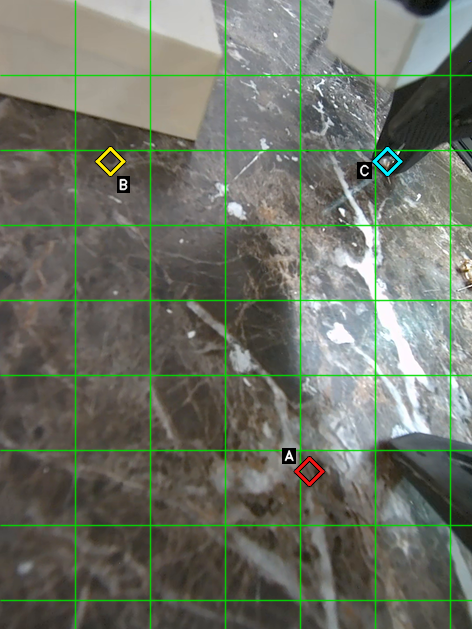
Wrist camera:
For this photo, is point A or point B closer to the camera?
point A

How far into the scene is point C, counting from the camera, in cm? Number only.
19.3

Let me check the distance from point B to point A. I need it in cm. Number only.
12.2

